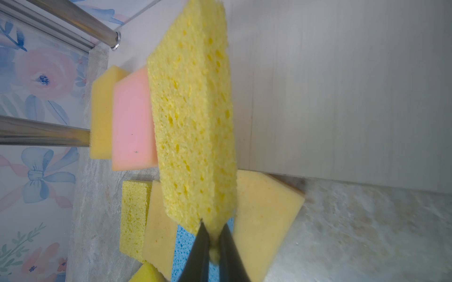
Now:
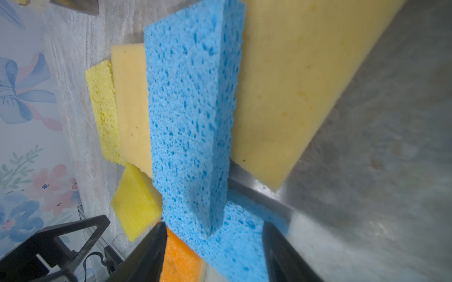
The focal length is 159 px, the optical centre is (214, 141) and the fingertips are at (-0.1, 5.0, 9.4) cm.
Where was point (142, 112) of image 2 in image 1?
[169, 229]
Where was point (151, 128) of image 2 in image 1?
[176, 245]
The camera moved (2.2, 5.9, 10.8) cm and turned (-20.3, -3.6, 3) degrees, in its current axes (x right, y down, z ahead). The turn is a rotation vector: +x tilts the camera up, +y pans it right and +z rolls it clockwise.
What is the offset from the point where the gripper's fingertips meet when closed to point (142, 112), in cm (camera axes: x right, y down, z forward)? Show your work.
Same point in image 1: (169, 229)
Lens distortion: small, but non-square pixels can throw off triangulation
Estimated depth ~ 14.9 cm
Right of the camera ~ -6.7 cm
Down from the camera ~ -2.5 cm
From the fingertips = (right, down, depth) - fingertips = (-6.7, -2.5, 14.9) - (-0.1, 5.0, 9.4) = (-6.6, -7.5, 5.5) cm
Between the fingers? no
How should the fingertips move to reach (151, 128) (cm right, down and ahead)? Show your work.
Same point in image 1: (176, 245)
Lens distortion: small, but non-square pixels can throw off triangulation
Estimated depth ~ 13.1 cm
Right of the camera = (x - centre x) * depth / focal length = (151 - 214) * 13.1 / 159 = -5.2 cm
Down from the camera = (y - centre y) * depth / focal length = (128 - 141) * 13.1 / 159 = -1.1 cm
From the fingertips = (right, down, depth) - fingertips = (-5.2, -1.1, 13.1) - (-0.1, 5.0, 9.4) = (-5.1, -6.1, 3.7) cm
Between the fingers? no
